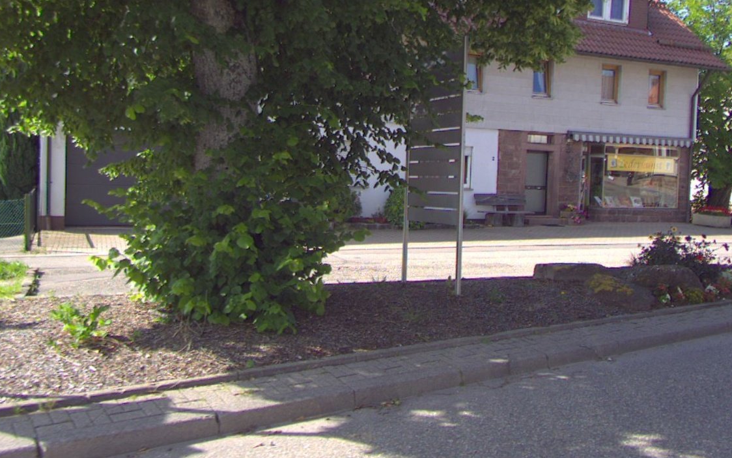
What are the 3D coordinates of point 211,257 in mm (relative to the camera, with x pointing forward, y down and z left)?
(5179, 224, 1277)

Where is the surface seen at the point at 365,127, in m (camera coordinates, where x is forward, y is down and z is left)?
(6.90, -1.05, 0.03)

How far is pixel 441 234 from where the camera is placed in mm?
16814

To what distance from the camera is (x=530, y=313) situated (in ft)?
22.0

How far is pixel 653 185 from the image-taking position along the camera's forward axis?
25145mm

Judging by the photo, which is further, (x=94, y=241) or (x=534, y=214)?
(x=534, y=214)

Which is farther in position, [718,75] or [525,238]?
[718,75]

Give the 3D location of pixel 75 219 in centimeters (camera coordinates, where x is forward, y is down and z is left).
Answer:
(1552, -22, 738)

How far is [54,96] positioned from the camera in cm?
550

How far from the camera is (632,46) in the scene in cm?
2238

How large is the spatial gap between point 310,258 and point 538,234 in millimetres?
12804

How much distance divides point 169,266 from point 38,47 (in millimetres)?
2179

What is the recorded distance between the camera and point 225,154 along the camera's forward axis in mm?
5761

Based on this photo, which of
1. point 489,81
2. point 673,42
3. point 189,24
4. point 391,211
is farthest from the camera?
point 673,42

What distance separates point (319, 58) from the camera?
514cm

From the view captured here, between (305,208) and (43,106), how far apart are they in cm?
251

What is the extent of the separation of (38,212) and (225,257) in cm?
1166

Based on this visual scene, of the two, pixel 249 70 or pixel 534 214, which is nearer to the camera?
pixel 249 70

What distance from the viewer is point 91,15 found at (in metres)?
5.33

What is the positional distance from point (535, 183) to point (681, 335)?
1535 centimetres

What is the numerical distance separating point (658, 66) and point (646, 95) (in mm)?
1040

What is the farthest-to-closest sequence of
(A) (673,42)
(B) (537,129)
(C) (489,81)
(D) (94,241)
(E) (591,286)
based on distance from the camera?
1. (A) (673,42)
2. (B) (537,129)
3. (C) (489,81)
4. (D) (94,241)
5. (E) (591,286)

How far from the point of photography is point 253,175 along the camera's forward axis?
5488 millimetres
